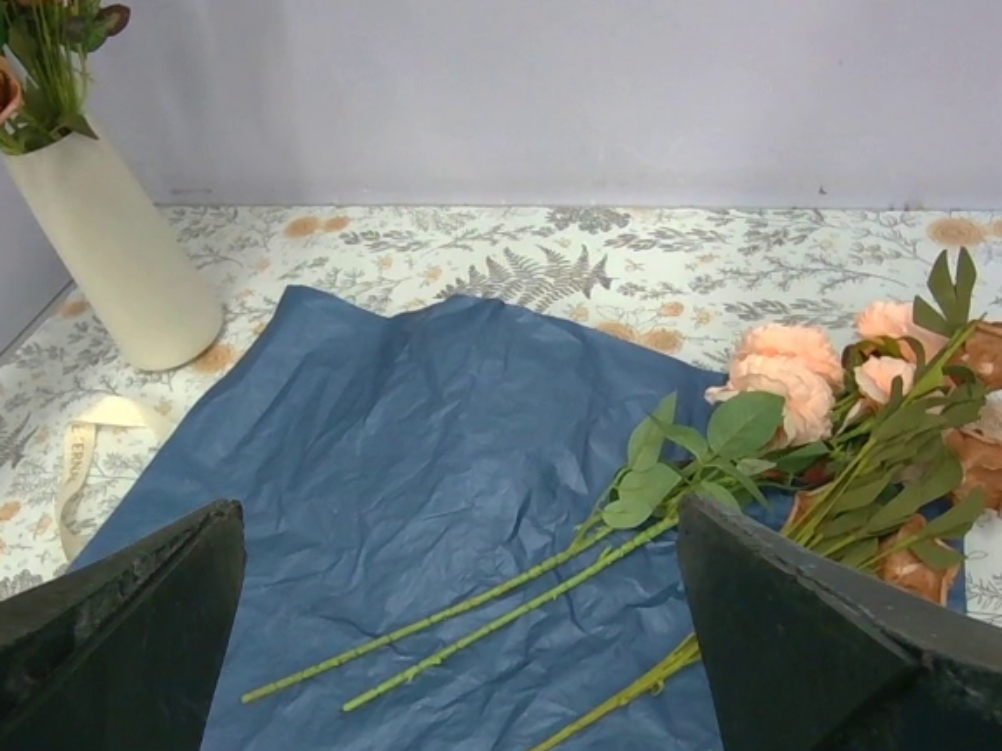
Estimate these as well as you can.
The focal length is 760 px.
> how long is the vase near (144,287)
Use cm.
about 20.6 cm
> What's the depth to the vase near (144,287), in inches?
about 24.9 in
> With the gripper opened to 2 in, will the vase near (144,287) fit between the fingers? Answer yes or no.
no
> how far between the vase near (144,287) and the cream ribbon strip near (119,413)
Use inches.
about 4.3 in
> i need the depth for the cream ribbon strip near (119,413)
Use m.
about 0.648 m
